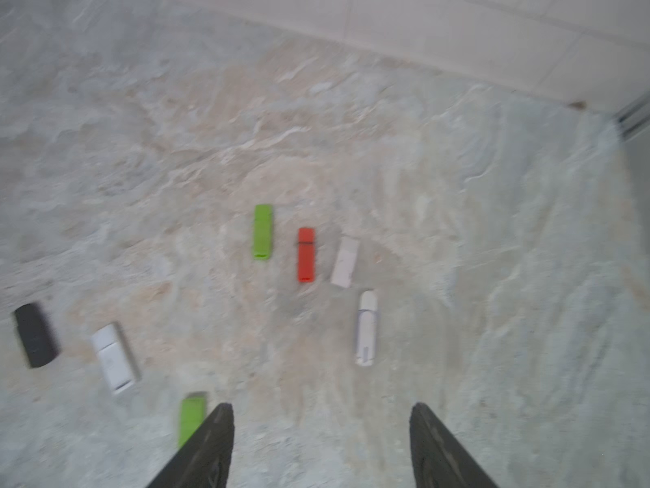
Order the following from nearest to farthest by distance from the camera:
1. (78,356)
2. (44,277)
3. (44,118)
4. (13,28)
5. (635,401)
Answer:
(78,356) < (44,277) < (635,401) < (44,118) < (13,28)

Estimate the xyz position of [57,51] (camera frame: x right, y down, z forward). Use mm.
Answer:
(-340, -227, 354)

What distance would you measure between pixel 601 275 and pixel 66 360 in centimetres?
57.0

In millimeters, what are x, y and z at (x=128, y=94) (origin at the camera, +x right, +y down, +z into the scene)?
(-243, -172, 344)

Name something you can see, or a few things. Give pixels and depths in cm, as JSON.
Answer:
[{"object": "beige drive", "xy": [344, 261], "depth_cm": 28.9}, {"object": "white usb drive", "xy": [365, 327], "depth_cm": 26.3}]

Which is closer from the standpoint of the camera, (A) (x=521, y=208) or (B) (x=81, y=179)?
(B) (x=81, y=179)

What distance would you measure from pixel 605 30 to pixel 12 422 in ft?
2.47

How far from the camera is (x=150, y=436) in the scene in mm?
219

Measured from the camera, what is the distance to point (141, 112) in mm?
337

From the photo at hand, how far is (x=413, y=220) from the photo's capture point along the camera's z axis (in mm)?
325

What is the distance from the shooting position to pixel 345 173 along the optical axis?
33.9 cm

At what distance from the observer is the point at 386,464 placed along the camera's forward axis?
23.1 cm

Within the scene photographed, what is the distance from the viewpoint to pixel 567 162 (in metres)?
0.39

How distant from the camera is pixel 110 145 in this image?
0.32 meters

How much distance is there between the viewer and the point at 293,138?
0.35 m

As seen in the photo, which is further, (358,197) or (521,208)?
(521,208)

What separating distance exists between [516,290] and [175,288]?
0.36 metres

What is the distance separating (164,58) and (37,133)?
6.68 inches
